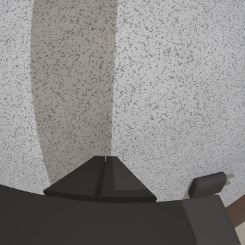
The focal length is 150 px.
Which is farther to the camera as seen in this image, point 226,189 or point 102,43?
point 226,189

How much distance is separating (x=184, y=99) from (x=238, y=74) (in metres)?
0.059

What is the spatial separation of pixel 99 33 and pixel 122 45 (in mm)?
16

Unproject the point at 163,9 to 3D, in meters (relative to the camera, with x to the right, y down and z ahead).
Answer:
(0.027, -0.073, 0.076)

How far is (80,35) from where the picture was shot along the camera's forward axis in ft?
0.259

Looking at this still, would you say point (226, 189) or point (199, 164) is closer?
point (199, 164)

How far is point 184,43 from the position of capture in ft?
0.284

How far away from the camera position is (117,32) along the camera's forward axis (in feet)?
0.265

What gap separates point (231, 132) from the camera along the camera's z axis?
4.88 inches

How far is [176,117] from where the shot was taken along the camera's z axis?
0.360ft

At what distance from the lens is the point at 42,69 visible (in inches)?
3.34

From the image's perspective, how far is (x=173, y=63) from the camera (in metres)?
0.092

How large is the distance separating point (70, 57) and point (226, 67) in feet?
0.378

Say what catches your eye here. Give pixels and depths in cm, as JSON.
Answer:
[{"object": "charger", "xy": [209, 184], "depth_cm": 13.1}]

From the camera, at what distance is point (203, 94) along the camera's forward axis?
0.104m

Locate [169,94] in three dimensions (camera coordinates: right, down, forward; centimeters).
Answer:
(3.3, -1.9, 10.1)

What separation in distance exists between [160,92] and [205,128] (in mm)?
56
